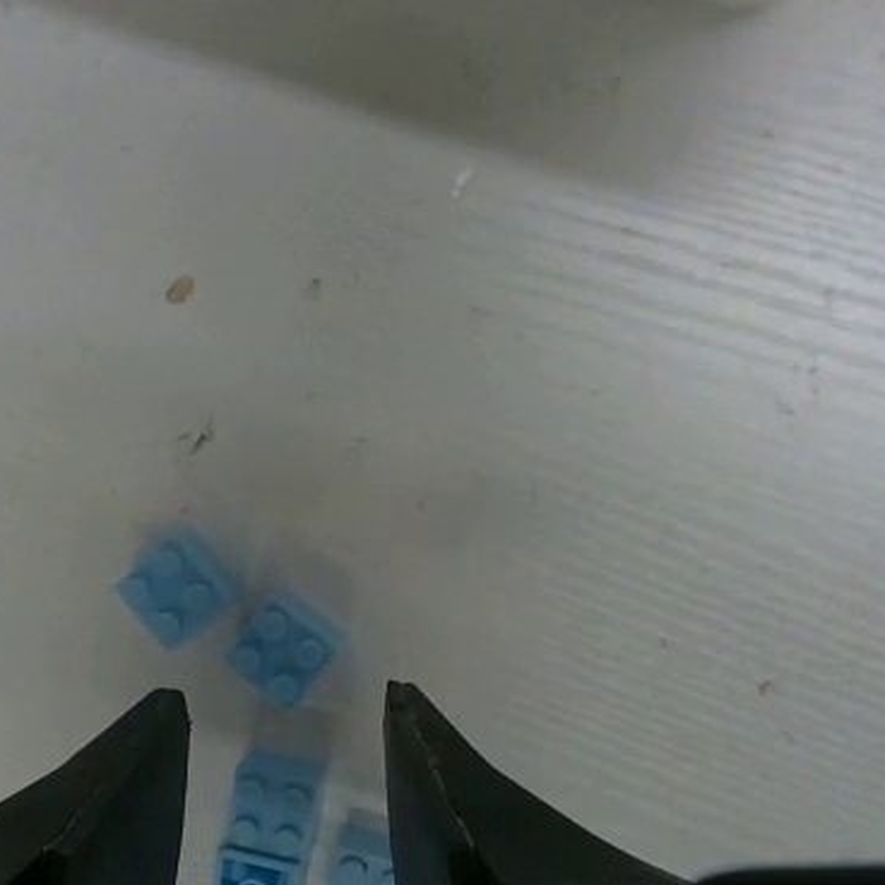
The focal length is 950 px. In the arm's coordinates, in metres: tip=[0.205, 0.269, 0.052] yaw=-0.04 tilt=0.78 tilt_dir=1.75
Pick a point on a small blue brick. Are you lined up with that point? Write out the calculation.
Small blue brick: at (176, 590)
Where the gripper would land if lowered vertically: (311, 678)
Gap right in the picture: about -0.025 m
Gap up in the picture: about 0.015 m
Picture right, in the arm's axes = (cos(yaw), sin(yaw)) = (cos(-0.04), sin(-0.04)) = (0.999, -0.040)
Picture up, in the arm's axes = (-sin(yaw), cos(yaw)) = (0.040, 0.999)
Move = gap right * picture right + gap up * picture up = -0.025 * (0.999, -0.040) + 0.015 * (0.040, 0.999) = (-0.024, 0.016) m
Goal = tip + move = (0.205, 0.269) + (-0.024, 0.016) = (0.181, 0.285) m
Length of the move = sqrt((-0.024)^2 + 0.016^2) = 0.029 m
Lined up (within 0.02 m)? 0.029 >= 0.02, so no
